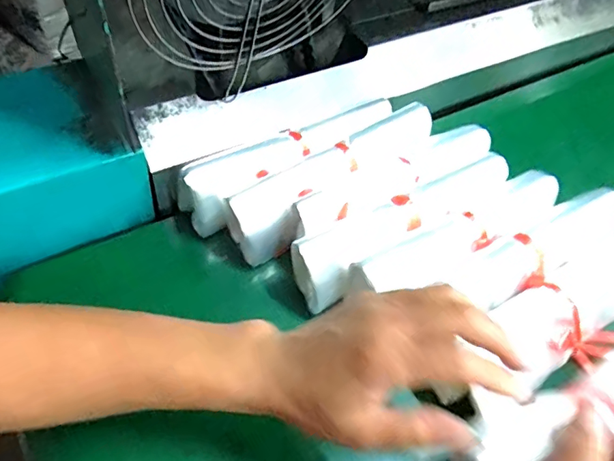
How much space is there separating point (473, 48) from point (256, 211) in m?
0.30

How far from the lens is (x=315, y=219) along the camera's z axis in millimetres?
390

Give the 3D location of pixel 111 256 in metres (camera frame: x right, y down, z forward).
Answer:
(-0.168, 0.022, 0.430)

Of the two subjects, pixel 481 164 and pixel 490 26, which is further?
pixel 490 26

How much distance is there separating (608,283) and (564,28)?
1.083 feet

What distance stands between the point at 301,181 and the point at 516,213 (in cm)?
17.7

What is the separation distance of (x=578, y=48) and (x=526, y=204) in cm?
30.4

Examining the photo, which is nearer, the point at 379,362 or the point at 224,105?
the point at 379,362

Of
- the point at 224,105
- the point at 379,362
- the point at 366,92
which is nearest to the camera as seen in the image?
the point at 379,362

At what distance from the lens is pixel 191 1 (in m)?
0.31

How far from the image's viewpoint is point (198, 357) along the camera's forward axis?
10.79 inches

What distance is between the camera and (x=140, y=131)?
39.4 centimetres

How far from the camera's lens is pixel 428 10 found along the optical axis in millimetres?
506

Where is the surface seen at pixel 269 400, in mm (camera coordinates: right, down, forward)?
(-20, 90, 266)

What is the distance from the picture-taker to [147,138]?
400mm

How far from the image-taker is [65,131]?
0.38 metres

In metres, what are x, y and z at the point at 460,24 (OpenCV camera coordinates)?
(0.157, -0.211, 0.513)

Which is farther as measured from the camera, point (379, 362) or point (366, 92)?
point (366, 92)

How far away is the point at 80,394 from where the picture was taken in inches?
10.39

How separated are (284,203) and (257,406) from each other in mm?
174

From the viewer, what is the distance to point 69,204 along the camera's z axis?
1.288 ft

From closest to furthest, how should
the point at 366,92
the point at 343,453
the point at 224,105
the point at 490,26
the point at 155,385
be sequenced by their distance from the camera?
the point at 155,385 < the point at 343,453 < the point at 224,105 < the point at 366,92 < the point at 490,26

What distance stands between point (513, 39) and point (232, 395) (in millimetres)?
479
